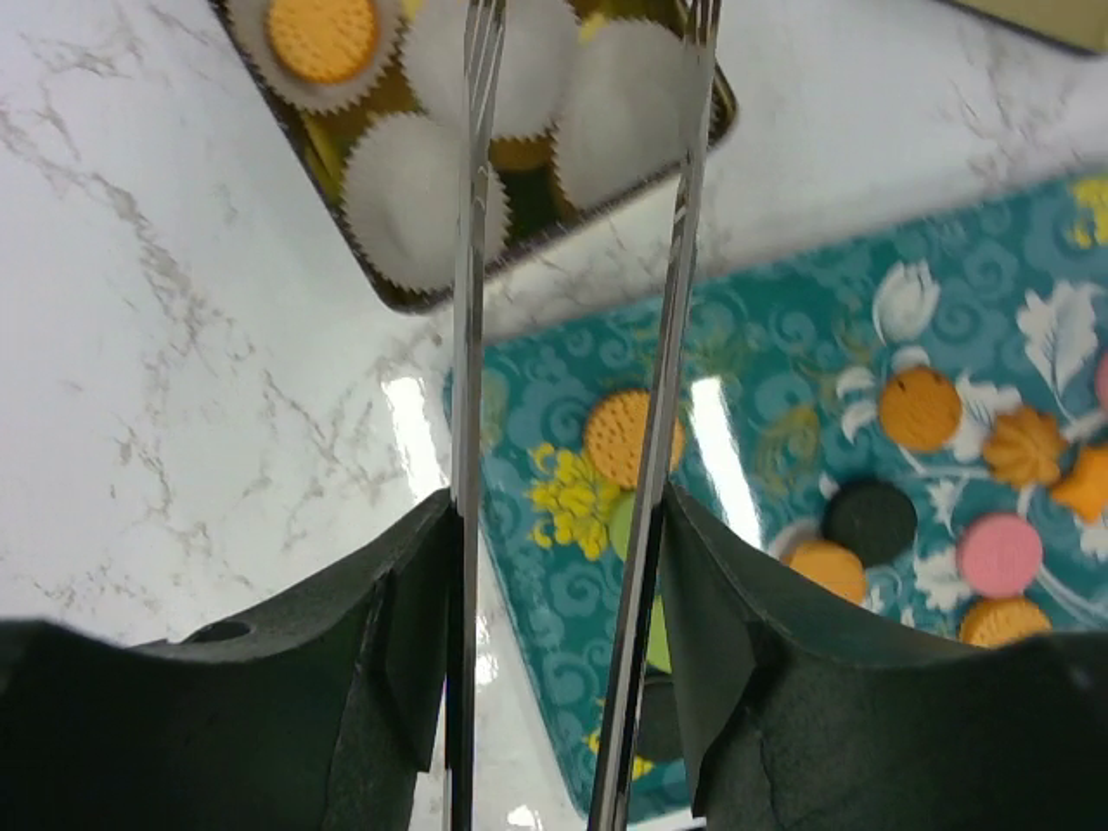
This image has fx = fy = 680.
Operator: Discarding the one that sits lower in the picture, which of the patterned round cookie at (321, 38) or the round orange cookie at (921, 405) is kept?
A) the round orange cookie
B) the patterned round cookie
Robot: B
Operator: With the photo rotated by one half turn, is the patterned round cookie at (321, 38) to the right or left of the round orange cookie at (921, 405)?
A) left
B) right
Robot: B
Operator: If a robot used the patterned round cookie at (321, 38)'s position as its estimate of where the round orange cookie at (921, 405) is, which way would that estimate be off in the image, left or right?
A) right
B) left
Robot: B
